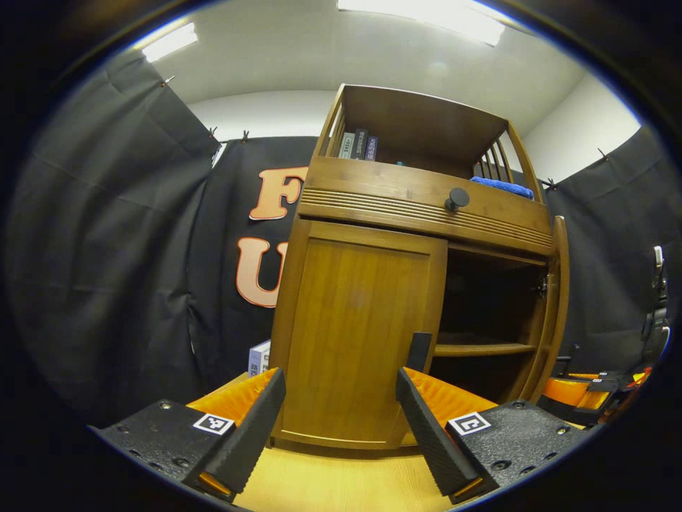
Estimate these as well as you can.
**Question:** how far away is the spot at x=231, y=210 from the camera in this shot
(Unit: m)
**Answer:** 0.979

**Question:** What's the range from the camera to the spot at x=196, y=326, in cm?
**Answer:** 87.1

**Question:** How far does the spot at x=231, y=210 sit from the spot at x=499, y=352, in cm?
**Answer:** 114.6

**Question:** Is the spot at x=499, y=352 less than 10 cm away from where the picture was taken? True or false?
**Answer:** false

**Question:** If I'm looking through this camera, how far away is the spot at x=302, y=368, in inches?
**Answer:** 12.1

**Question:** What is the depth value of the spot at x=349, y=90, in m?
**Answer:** 0.522

